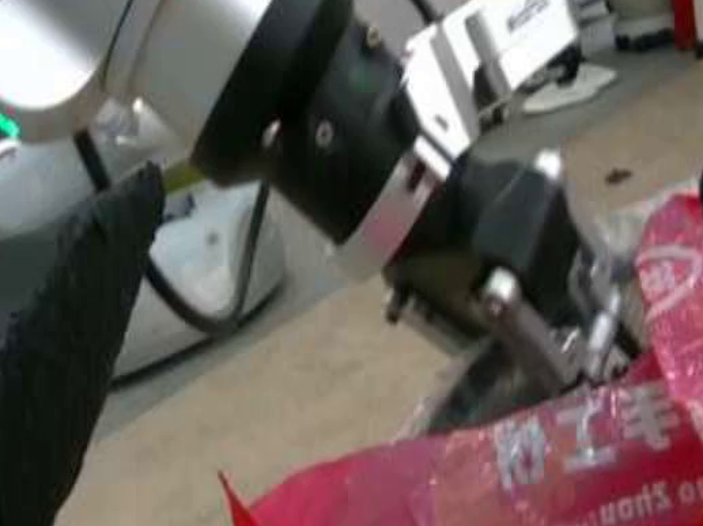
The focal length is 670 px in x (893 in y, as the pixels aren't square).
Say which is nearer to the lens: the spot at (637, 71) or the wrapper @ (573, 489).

the wrapper @ (573, 489)

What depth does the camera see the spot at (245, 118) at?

approx. 18.3 cm

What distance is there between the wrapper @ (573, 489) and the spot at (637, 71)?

approx. 209.3 cm

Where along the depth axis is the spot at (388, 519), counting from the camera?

approx. 17.4 cm

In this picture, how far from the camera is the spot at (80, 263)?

approx. 9.9 cm

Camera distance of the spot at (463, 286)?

approx. 20.5 cm

